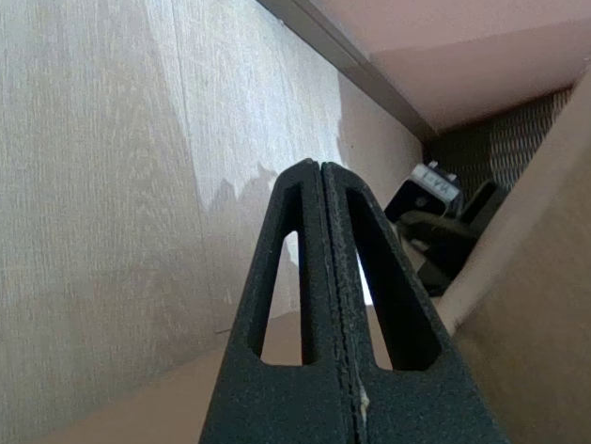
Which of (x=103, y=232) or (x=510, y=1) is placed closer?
(x=103, y=232)

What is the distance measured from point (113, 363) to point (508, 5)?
24.10 inches

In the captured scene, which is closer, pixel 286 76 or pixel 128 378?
pixel 128 378

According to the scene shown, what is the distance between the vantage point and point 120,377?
29.0 cm

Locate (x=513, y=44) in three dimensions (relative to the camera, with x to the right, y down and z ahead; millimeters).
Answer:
(283, -232, 802)

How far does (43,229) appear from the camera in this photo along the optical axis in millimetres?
262

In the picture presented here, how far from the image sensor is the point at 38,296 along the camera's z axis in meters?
0.252

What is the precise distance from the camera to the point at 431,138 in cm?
114.5

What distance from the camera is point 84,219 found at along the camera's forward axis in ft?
0.942

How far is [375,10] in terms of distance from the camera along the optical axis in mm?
648

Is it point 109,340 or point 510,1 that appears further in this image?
point 510,1

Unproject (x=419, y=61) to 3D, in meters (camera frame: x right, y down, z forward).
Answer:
(0.160, -0.209, 0.795)

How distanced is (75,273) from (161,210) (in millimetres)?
81

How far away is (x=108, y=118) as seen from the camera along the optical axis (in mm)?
318

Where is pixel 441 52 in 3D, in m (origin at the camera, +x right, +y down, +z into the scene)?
(0.185, -0.217, 0.784)

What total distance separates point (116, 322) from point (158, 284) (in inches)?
1.61

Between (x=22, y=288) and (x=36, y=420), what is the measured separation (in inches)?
2.10

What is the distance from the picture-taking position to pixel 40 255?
25.8cm

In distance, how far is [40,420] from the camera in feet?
0.793

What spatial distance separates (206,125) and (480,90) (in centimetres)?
66.0

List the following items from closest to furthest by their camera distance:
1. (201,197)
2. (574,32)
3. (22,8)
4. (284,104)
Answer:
(22,8)
(201,197)
(284,104)
(574,32)

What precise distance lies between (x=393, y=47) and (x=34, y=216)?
57.3 cm

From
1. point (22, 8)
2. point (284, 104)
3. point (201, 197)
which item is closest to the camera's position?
point (22, 8)
